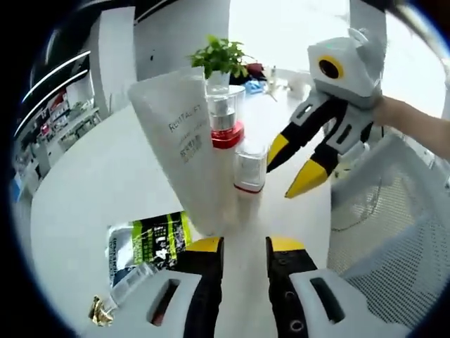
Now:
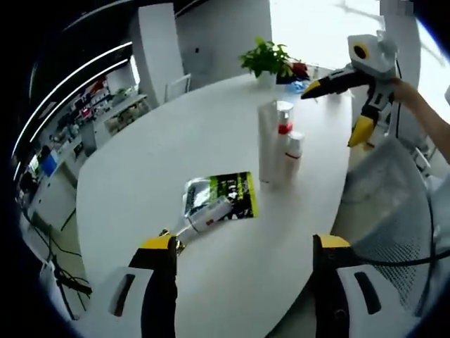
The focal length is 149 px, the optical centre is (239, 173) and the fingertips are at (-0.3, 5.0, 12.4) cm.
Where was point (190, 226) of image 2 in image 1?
[115, 304]
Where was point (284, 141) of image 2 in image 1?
[229, 162]
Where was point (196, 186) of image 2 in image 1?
[117, 238]
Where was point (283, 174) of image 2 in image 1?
[236, 216]
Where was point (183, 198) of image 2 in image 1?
[105, 254]
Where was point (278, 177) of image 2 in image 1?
[228, 221]
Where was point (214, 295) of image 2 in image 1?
out of view
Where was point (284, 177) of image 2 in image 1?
[237, 220]
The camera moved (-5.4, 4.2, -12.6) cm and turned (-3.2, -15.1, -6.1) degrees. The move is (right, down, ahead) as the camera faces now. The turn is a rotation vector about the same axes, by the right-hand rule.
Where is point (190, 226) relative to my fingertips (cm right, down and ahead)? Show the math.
Same point in image 1: (115, 304)
Lens distortion: too large to triangulate
Depth ≈ 24.8 cm
Right of the camera ≈ -9.0 cm
Down from the camera ≈ 9.7 cm
Offset = (right, down, depth) - fingertips = (-9.0, 9.7, 24.8) - (-0.3, 5.0, 12.4) = (-8.7, 4.7, 12.4) cm
If I closed now, would that point be between the fingertips? no
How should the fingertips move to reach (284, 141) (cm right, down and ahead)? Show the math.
Same point in image 1: (229, 162)
Lens distortion: too large to triangulate
Depth ≈ 26.0 cm
Right of the camera ≈ 8.2 cm
Down from the camera ≈ -5.8 cm
Offset = (right, down, depth) - fingertips = (8.2, -5.8, 26.0) - (-0.3, 5.0, 12.4) = (8.5, -10.8, 13.6) cm
If I closed now, would that point be between the fingertips? no
